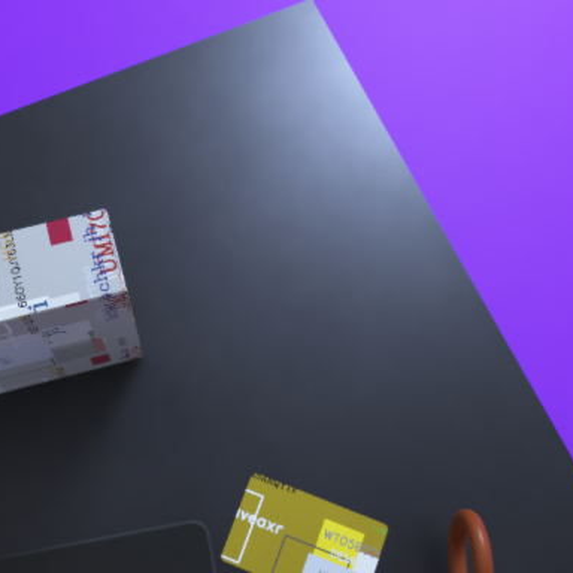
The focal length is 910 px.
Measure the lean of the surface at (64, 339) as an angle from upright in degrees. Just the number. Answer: 0
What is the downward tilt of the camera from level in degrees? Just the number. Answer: 71
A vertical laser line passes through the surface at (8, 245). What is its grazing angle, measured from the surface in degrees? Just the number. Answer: 90
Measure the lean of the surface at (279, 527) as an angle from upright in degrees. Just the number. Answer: 90
